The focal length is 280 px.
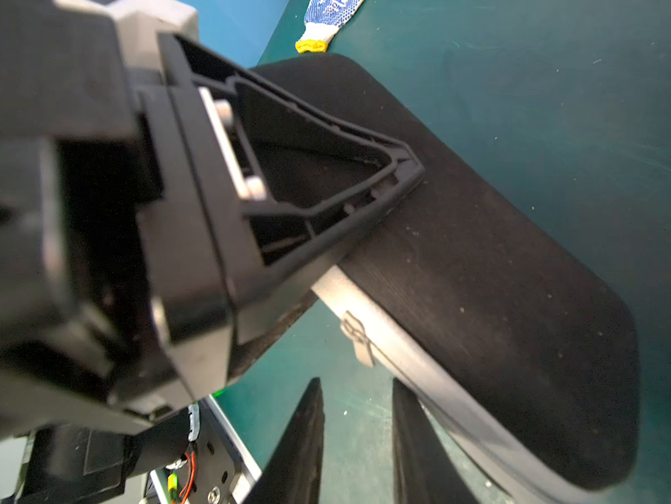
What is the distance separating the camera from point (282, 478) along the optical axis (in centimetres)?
6.5

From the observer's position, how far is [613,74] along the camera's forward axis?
215 mm

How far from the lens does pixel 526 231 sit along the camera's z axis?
99mm

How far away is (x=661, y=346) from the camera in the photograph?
6.42 inches

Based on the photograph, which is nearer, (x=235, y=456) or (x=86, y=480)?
(x=86, y=480)

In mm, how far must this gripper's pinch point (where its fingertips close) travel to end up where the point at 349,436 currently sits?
188

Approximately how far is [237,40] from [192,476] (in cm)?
63.9

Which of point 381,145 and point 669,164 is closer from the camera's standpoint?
point 381,145

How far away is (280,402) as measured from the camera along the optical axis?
0.30 metres

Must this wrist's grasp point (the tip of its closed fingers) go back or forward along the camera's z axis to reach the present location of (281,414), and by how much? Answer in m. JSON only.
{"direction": "forward", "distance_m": 0.202}

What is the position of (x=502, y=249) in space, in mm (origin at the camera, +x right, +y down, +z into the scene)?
(57, -1, 92)

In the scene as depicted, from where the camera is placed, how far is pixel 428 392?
0.08 meters

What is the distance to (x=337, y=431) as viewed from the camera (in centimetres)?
26.0

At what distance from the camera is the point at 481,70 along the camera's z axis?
0.919ft

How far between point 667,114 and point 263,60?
22.91 inches

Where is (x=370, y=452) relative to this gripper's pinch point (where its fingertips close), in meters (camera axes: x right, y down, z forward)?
(0.024, 0.109, 0.144)

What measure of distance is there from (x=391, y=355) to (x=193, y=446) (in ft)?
1.22

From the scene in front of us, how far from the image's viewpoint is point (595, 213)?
0.648 feet

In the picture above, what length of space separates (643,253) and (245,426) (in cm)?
38.0

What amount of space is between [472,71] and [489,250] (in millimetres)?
279

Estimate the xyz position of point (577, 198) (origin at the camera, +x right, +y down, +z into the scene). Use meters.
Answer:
(0.186, -0.038, 0.206)

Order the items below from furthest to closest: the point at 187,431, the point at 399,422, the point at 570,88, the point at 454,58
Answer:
1. the point at 187,431
2. the point at 454,58
3. the point at 570,88
4. the point at 399,422

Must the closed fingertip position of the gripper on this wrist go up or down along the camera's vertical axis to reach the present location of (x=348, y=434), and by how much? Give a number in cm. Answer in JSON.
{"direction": "down", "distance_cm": 10.3}

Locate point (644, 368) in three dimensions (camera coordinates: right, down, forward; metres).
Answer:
(0.190, 0.067, 0.165)

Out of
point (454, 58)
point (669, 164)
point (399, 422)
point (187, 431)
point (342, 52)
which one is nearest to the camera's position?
point (399, 422)

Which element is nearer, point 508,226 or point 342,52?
point 508,226

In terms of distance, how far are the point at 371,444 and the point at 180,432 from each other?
0.23 m
